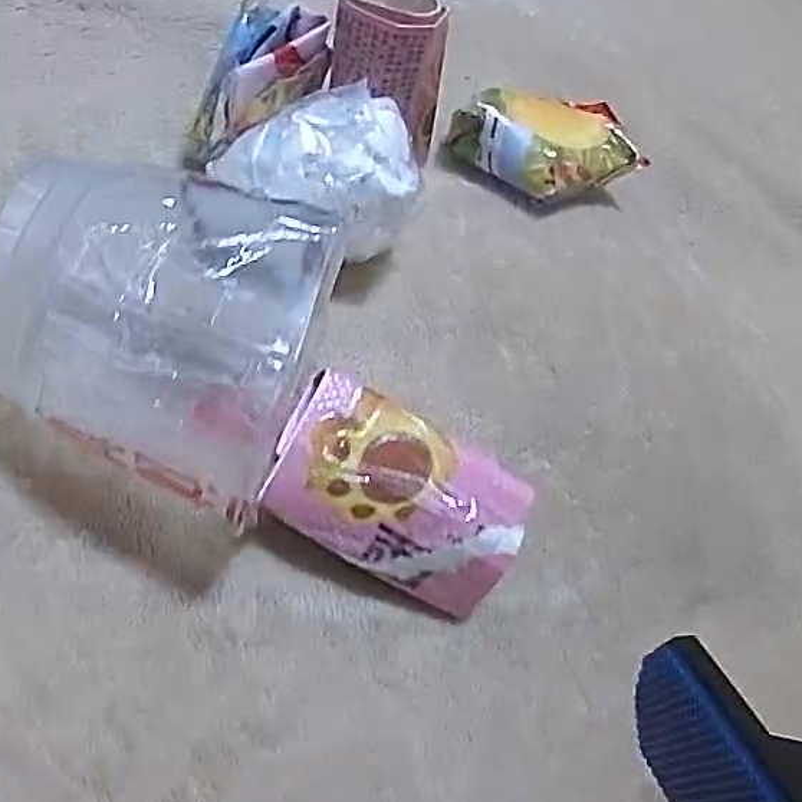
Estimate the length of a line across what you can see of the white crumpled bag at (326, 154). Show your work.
Actual size ≈ 4.6 cm
Endpoints: (271, 120), (414, 209)
Apparent size = √((414 - 271)² + (209 - 120)²) = 168 px
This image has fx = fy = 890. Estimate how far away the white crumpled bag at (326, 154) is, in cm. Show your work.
Distance from the camera = focal length · actual size / apparent size = 890 · 4.6 / 168 = 24.4 cm
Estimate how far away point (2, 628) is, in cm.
19.1
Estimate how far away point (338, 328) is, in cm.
25.0
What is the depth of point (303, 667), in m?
0.208
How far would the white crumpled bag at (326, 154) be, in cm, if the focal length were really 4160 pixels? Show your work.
Distance from the camera = focal length · actual size / apparent size = 4160 · 4.6 / 168 = 113.9 cm
